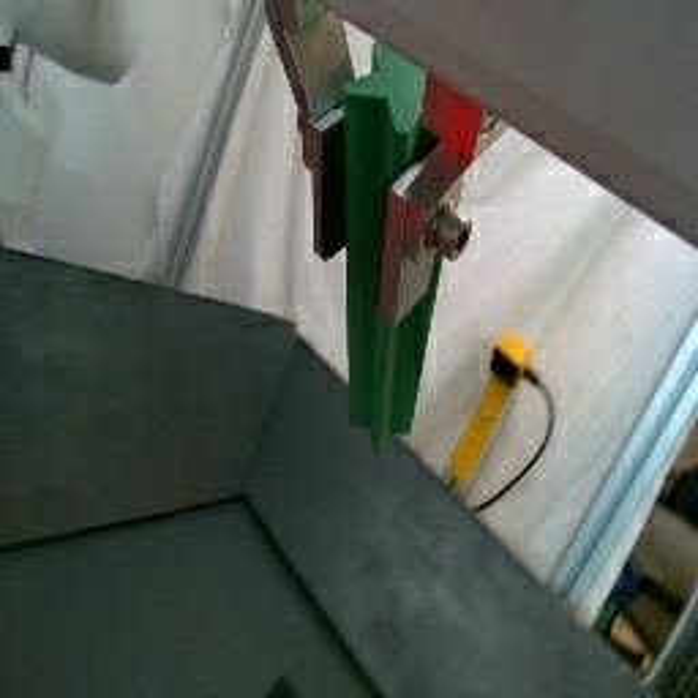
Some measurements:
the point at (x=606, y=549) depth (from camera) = 527 mm
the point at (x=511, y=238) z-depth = 654 mm
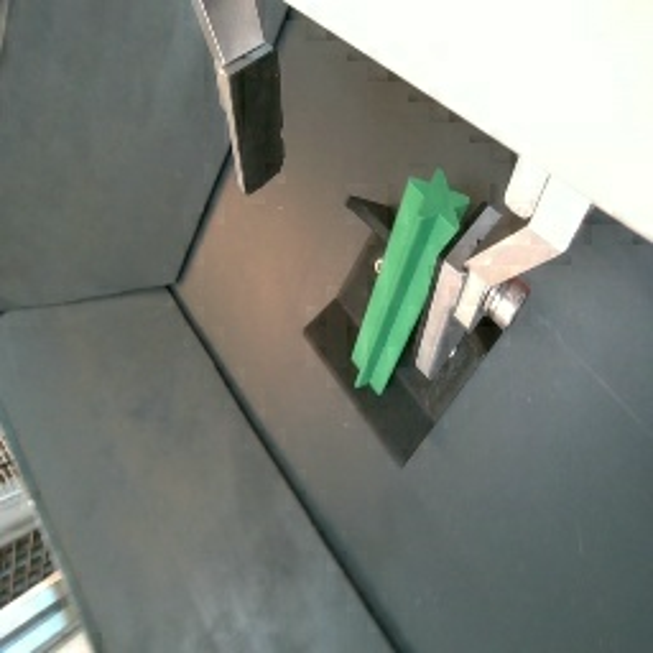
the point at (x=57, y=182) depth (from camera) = 413 mm
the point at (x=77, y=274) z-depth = 461 mm
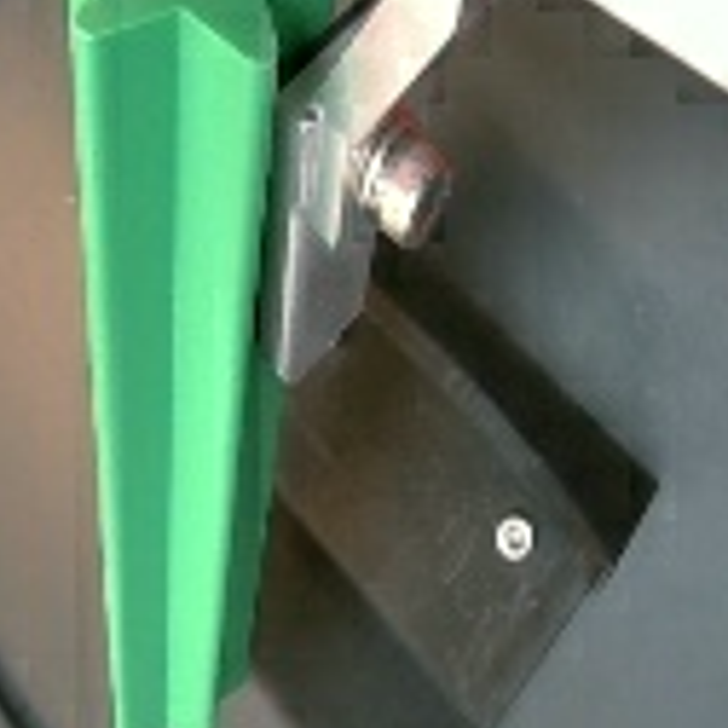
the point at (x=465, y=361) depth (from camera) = 240 mm
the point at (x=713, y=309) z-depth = 262 mm
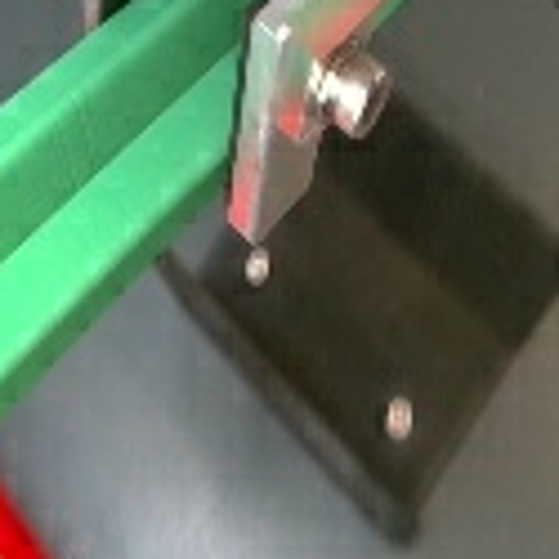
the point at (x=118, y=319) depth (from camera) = 325 mm
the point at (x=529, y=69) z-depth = 336 mm
